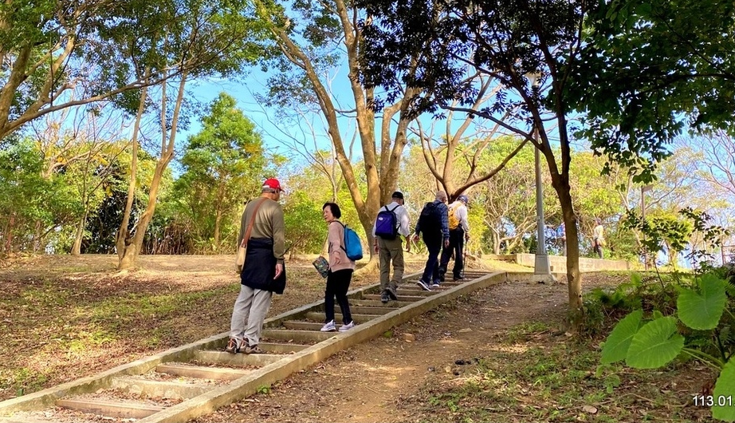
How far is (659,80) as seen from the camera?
5744mm

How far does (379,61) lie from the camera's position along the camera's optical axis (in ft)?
24.6

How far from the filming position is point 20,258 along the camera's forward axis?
37.6 ft

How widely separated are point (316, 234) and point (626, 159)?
433 inches

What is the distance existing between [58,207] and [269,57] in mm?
6051

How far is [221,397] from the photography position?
396 cm

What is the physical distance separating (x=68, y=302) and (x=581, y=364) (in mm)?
7229

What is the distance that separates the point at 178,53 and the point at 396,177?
448cm

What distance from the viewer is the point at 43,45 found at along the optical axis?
757 centimetres

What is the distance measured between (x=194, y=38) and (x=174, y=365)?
18.5ft

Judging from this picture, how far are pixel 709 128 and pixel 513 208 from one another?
17084 millimetres

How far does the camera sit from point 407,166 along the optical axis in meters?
24.9

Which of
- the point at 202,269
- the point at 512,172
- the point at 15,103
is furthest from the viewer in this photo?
the point at 512,172

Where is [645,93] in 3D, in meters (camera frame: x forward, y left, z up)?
(5.90, -3.01, 1.27)

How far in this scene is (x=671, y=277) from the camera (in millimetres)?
6481

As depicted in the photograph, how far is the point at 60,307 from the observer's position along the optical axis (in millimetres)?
7892

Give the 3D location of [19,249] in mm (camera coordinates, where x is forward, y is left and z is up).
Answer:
(11547, 7219, -784)

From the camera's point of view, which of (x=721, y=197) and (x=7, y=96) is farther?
(x=721, y=197)

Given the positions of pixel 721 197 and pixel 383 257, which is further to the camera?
pixel 721 197

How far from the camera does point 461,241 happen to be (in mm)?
9504

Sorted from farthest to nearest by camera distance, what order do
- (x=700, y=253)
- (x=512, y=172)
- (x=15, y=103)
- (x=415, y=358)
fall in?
1. (x=512, y=172)
2. (x=15, y=103)
3. (x=700, y=253)
4. (x=415, y=358)

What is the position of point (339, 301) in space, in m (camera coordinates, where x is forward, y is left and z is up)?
(6.07, 0.31, -0.98)

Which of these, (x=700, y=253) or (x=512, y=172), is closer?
(x=700, y=253)
